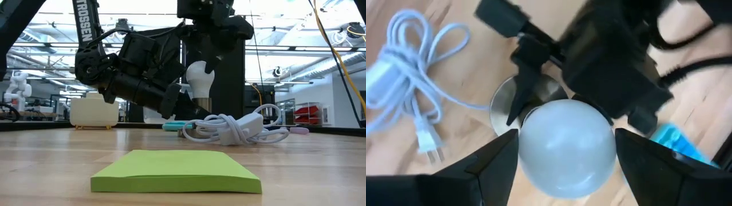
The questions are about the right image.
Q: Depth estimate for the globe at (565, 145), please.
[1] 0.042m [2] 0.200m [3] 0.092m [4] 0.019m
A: [3]
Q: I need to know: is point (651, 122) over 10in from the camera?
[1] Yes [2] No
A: [2]
